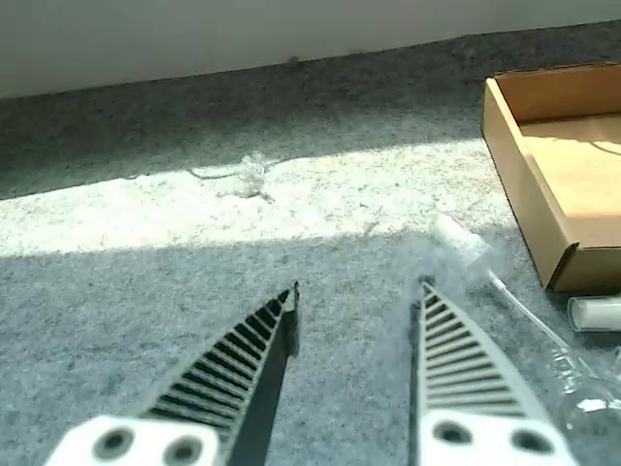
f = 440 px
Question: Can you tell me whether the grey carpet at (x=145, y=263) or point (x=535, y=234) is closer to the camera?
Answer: Point (x=535, y=234).

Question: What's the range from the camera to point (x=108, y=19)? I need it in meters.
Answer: 0.40 meters.

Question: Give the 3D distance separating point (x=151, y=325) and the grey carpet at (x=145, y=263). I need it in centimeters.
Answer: 5 centimeters.

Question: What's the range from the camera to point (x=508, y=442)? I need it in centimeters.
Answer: 7 centimeters.

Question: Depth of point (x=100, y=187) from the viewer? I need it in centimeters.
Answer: 35 centimeters.

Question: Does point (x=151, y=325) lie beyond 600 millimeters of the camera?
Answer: No.

